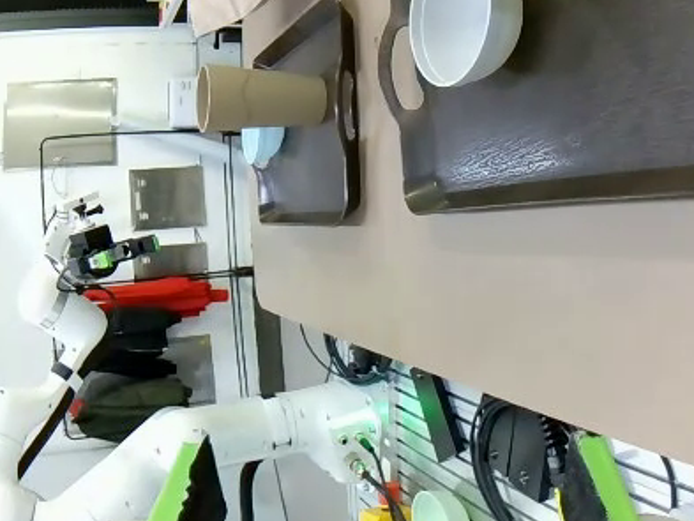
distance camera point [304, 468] 4.0 m
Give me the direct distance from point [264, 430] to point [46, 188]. 3.6 m
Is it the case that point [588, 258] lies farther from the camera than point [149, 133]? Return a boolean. false
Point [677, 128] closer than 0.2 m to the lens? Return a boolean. false
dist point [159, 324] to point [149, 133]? 1.3 m
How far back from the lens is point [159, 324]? 4.2 m
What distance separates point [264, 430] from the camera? 1.0 m
